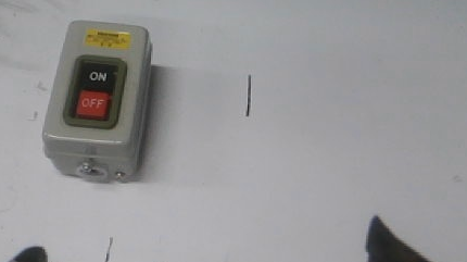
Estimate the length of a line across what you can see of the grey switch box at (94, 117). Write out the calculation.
Physical span ≈ 10.5 cm
Edges: (86, 178), (108, 23)
Span in the image = √((108 − 86)² + (178 − 23)²) = 157 px
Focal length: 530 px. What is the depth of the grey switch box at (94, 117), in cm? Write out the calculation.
Distance = focal length × physical span ÷ span in the image = 530 × 10.5 ÷ 157 = 35.4 cm
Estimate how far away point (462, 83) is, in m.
0.42
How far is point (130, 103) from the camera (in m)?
0.33
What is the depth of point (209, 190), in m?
0.36
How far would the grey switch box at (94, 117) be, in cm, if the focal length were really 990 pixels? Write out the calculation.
Distance = focal length × physical span ÷ span in the image = 990 × 10.5 ÷ 157 = 66.2 cm
